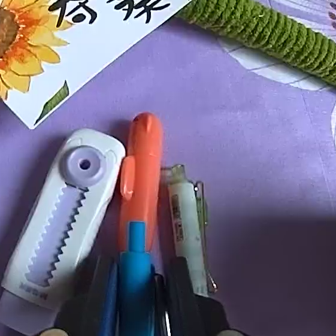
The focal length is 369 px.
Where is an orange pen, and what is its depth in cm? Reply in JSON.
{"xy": [142, 169], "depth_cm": 13.5}
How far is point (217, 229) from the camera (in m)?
0.143
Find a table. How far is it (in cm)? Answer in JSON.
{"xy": [265, 175], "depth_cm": 15.5}
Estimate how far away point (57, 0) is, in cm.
13.6
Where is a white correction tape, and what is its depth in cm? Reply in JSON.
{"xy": [58, 228], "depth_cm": 12.2}
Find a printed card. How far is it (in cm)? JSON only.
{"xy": [85, 12], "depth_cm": 13.7}
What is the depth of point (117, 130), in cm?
15.1
